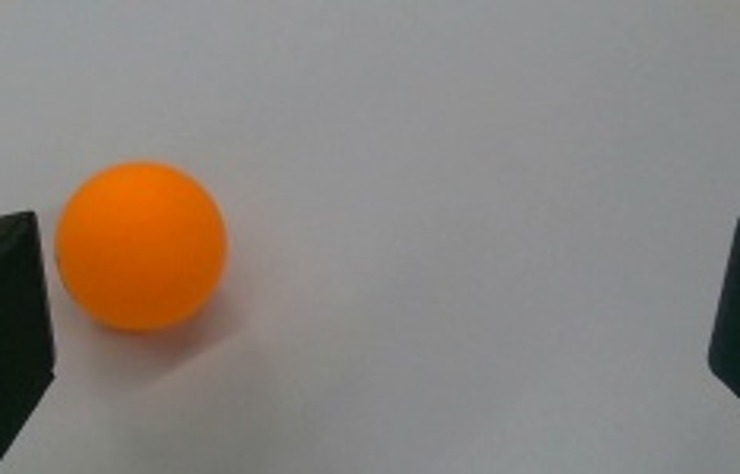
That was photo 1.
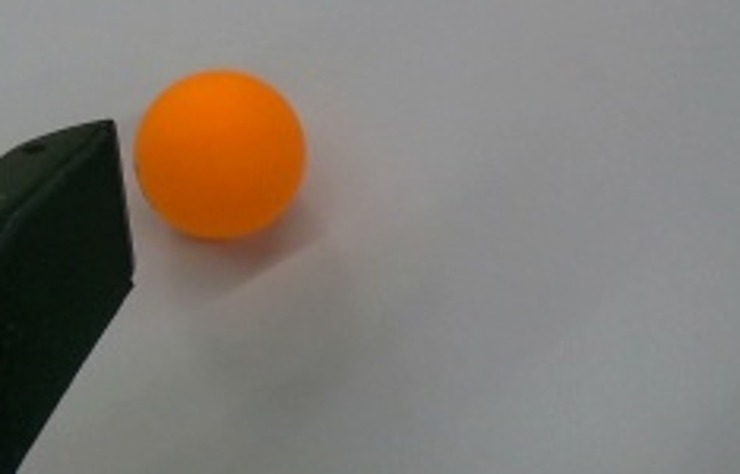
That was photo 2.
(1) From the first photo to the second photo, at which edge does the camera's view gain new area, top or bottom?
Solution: bottom
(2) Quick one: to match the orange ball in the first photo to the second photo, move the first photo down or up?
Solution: up
